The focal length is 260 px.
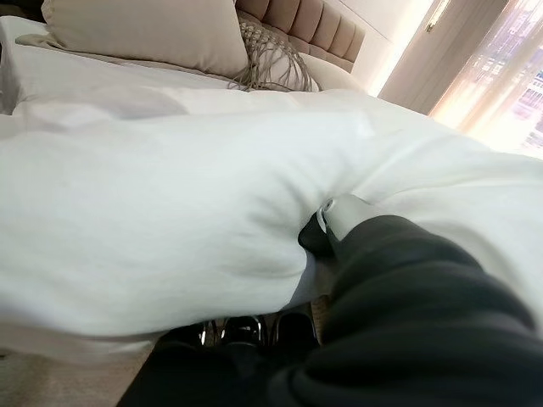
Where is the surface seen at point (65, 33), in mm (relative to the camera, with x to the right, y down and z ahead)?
(-431, -369, 562)

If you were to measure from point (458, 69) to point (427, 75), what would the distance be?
0.218 meters

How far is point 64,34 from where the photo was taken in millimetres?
560

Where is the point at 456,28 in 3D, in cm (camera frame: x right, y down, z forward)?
(130.6, -121.8, 180.6)

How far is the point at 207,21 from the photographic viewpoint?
0.805 m

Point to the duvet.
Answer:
(170, 195)

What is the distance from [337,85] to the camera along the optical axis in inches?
49.52

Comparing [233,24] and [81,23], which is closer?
[81,23]

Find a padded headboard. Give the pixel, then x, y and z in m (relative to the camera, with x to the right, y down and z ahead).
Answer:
[315, 30], at (0.256, -0.914, 1.371)

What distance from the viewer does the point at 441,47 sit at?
1885 millimetres

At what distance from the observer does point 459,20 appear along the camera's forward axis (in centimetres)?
177.8

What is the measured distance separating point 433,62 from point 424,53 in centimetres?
10.3

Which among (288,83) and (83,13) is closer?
(83,13)

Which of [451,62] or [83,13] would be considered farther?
[451,62]

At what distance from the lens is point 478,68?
191.6cm

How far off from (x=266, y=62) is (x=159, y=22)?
0.376 meters

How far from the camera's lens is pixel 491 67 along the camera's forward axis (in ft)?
6.155

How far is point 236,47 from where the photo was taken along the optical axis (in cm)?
88.0

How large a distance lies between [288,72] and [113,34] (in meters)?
0.584
